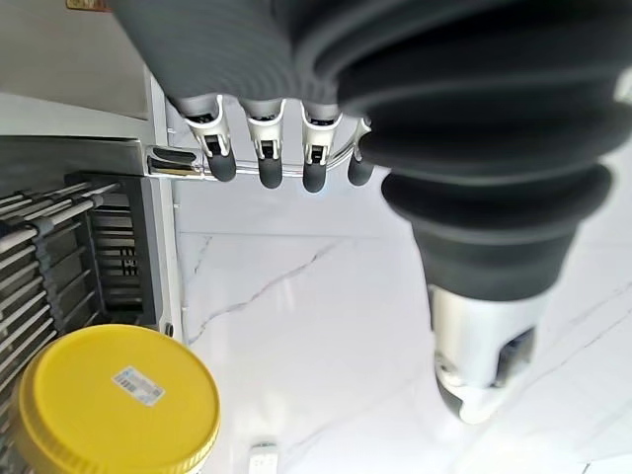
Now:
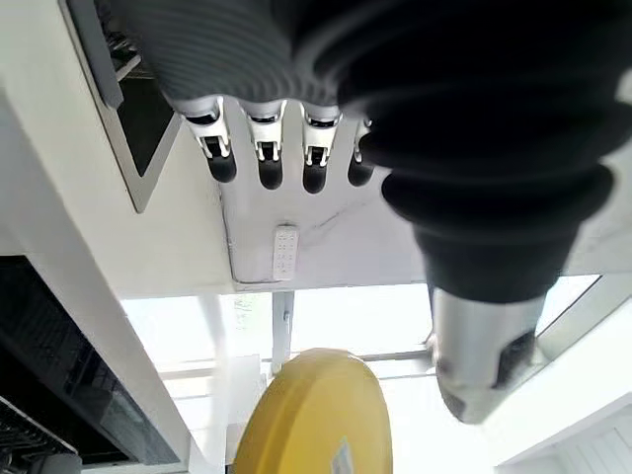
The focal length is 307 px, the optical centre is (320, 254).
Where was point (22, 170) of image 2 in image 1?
out of view
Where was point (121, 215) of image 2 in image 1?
out of view
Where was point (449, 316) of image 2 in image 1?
on the gripper
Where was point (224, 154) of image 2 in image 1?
on the gripper
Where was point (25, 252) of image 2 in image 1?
out of view
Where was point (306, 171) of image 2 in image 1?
on the gripper
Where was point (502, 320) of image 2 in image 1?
on the gripper
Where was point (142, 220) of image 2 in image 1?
out of view
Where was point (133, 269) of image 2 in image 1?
out of view
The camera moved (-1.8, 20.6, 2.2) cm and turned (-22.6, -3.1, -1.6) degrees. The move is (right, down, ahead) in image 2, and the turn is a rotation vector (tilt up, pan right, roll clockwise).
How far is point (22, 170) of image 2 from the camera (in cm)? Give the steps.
Match in image 1: out of view, so can't triangulate
Depth by eye ~ 13.7 cm
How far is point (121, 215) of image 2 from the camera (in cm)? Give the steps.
Match in image 1: out of view, so can't triangulate
Depth by eye ~ 21.7 cm
